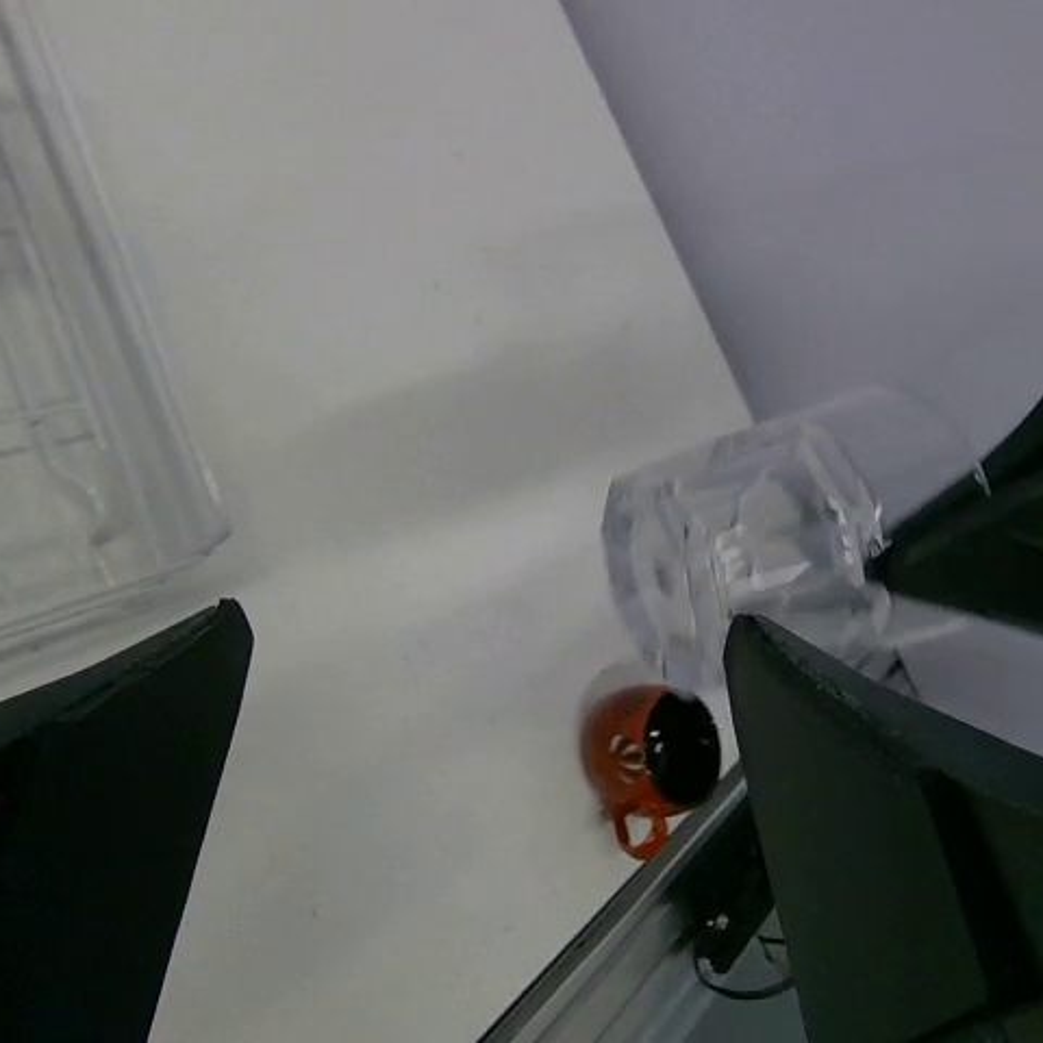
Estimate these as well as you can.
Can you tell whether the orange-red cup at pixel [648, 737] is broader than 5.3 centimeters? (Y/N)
Y

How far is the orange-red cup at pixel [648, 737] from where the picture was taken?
around 50.7 centimeters

